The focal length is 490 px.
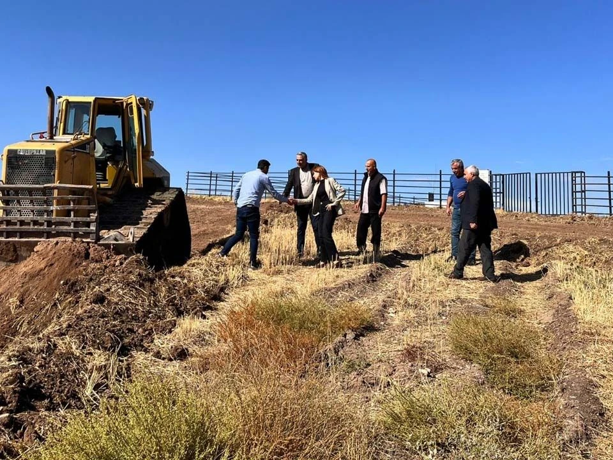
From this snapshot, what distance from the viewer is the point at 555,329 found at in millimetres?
4763

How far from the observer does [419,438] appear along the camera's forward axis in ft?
8.70

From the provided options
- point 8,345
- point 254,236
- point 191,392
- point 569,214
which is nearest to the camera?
point 191,392

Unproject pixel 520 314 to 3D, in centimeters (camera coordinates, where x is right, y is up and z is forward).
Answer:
(229, -91, 539)

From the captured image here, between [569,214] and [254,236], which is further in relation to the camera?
[569,214]

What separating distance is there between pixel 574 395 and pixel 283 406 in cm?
192

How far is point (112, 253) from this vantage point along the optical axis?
656cm

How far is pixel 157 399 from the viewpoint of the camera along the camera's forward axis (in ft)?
8.27

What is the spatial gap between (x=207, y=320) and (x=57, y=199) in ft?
10.1

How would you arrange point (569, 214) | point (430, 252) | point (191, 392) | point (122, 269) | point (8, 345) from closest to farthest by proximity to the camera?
point (191, 392) → point (8, 345) → point (122, 269) → point (430, 252) → point (569, 214)

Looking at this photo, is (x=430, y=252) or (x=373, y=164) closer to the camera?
(x=373, y=164)

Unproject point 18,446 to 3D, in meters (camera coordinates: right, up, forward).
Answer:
(-1.56, -1.17, 2.62)

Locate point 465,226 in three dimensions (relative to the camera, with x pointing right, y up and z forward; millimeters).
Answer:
(2277, 50, 7192)

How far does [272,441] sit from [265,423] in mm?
108

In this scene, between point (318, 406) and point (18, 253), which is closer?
point (318, 406)

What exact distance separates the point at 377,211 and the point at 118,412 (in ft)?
22.1

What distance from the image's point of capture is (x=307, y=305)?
16.3 feet

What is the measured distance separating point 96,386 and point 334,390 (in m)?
1.75

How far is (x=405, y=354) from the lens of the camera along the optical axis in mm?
3990

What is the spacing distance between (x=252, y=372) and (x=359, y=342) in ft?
4.35

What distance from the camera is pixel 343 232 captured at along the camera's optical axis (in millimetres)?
13460

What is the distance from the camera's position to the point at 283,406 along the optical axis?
2647mm

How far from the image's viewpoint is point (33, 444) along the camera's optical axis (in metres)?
2.64
